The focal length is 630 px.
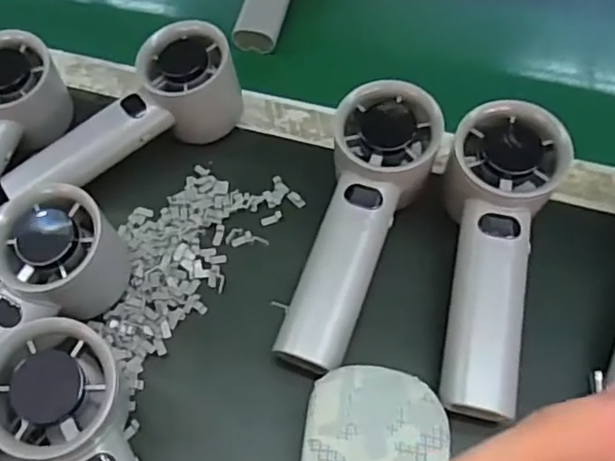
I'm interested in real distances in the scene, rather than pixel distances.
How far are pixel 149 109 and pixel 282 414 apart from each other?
0.191 meters

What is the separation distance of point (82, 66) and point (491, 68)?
871 mm

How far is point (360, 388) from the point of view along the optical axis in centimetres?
28.9

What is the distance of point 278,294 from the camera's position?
1.132 feet

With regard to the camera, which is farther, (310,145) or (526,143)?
(310,145)

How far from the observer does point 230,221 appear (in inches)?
14.49

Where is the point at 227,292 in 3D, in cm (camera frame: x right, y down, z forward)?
(-4.5, 3.4, 34.6)

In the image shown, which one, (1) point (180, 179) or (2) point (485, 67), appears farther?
(2) point (485, 67)

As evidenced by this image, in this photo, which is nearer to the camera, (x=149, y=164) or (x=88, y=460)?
(x=88, y=460)

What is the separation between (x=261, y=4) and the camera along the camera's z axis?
0.475 m

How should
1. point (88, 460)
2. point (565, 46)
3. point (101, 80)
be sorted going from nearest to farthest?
1. point (88, 460)
2. point (101, 80)
3. point (565, 46)

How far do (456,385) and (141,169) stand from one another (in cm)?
22.0

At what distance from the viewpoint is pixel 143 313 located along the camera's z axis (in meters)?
0.334

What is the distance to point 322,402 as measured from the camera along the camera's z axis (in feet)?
0.936

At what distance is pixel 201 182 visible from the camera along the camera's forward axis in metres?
0.384

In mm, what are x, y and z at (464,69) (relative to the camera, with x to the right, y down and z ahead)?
(282, -293, 1157)

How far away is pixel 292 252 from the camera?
0.358m

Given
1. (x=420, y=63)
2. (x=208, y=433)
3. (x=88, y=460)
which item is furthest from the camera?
(x=420, y=63)

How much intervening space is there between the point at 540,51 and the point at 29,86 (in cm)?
91.4

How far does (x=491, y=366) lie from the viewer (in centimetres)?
30.8

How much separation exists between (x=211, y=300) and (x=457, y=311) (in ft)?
0.420

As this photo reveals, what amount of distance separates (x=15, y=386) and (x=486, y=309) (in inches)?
8.62

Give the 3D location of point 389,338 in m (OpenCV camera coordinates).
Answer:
(0.042, 0.057, 0.338)
